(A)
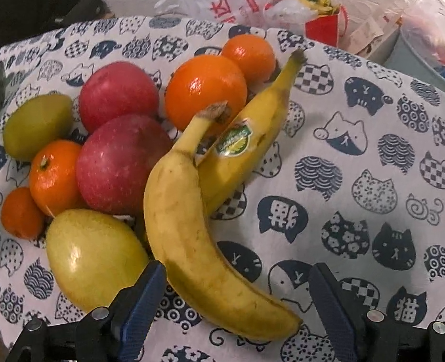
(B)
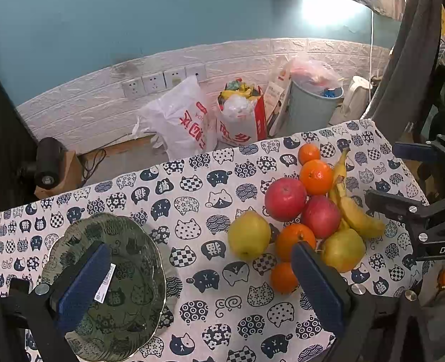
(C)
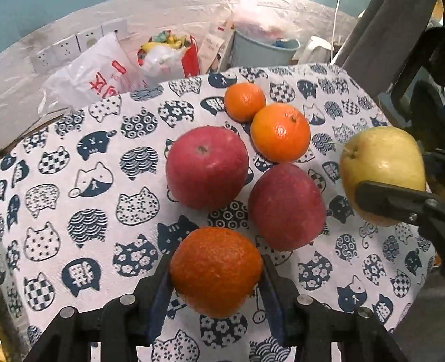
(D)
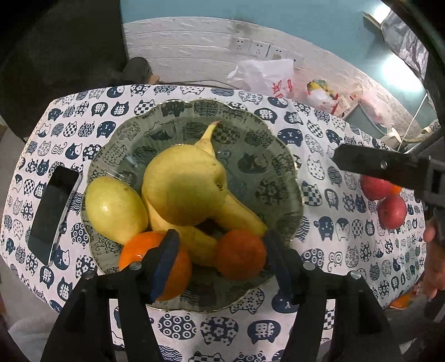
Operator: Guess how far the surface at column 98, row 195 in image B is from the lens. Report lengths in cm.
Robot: 37.3
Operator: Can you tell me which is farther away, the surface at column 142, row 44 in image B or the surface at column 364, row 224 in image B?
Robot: surface at column 142, row 44 in image B
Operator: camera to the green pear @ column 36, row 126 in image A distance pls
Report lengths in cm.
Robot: 16.9
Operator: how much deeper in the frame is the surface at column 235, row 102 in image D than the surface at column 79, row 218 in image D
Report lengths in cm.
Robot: 7.8
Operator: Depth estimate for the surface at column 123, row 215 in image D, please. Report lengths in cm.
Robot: 13.4
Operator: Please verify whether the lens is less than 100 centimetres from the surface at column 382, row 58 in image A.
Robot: yes
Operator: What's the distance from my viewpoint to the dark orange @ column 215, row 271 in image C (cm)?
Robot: 8.3
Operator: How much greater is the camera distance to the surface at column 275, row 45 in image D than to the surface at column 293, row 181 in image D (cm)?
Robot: 33.9
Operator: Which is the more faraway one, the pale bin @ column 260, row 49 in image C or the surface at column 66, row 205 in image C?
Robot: pale bin @ column 260, row 49 in image C
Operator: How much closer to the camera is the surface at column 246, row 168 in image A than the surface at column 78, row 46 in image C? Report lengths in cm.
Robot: 29.3
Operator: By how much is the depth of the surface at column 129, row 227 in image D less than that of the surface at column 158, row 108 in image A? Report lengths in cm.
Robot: 8.3
